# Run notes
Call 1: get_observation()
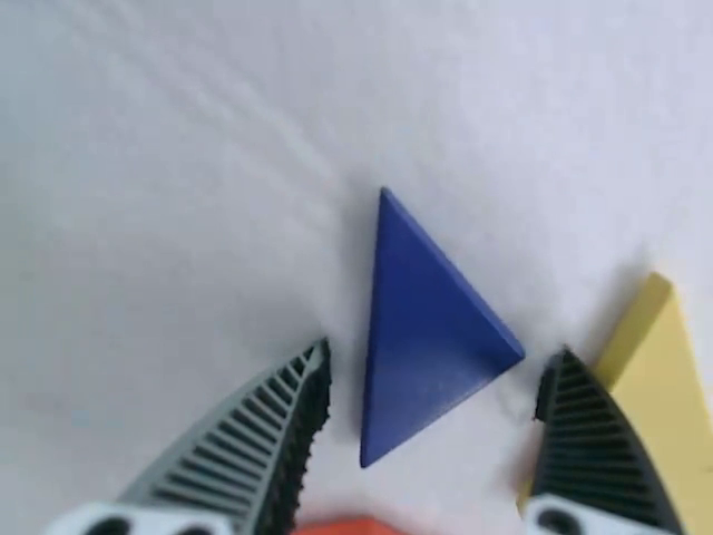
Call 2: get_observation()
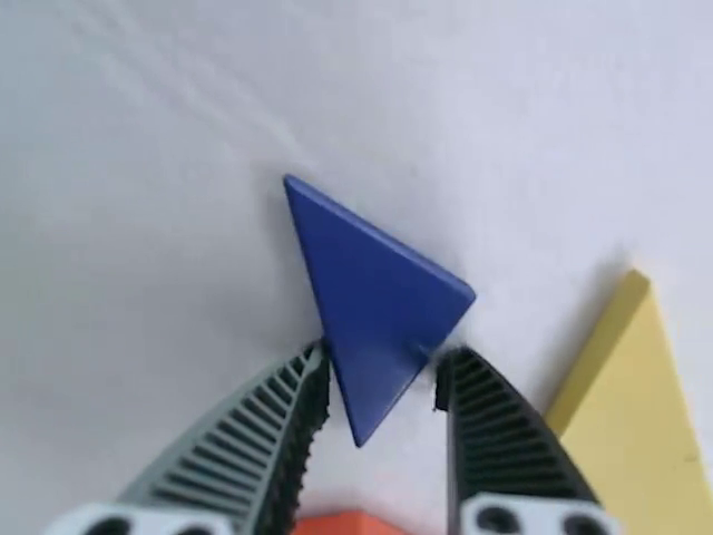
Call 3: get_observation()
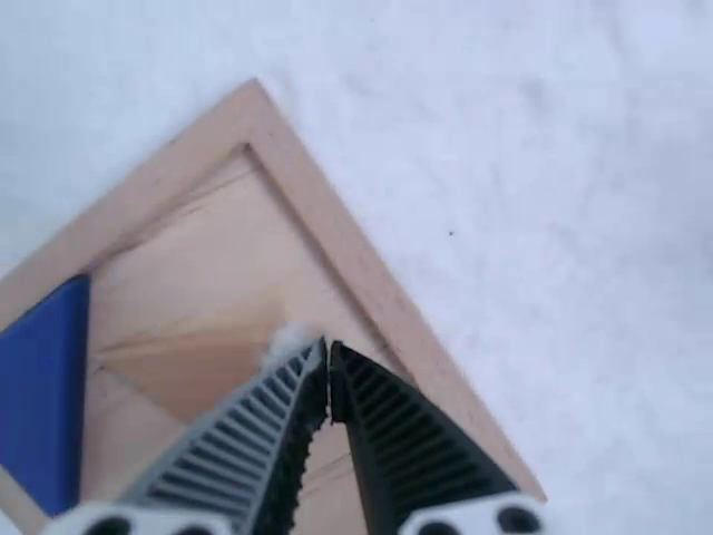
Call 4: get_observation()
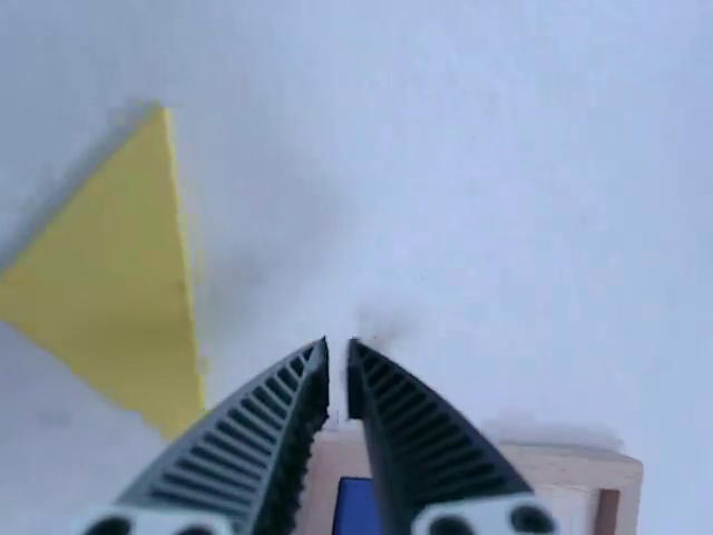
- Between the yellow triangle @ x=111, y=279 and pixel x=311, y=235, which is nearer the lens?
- The yellow triangle @ x=111, y=279.
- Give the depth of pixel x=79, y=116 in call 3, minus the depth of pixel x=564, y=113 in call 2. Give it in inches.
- 0.9 inches.
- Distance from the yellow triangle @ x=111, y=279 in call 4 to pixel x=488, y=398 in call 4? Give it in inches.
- ~4.8 inches.
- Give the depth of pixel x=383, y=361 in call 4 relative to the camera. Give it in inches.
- ~4.5 inches.
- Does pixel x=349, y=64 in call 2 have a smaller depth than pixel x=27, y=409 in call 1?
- Yes.
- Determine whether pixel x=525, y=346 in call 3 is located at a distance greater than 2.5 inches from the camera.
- Yes.
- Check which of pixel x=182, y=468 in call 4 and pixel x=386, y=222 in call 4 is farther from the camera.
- Pixel x=386, y=222 in call 4.
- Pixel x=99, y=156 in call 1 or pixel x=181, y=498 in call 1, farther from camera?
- Pixel x=99, y=156 in call 1.
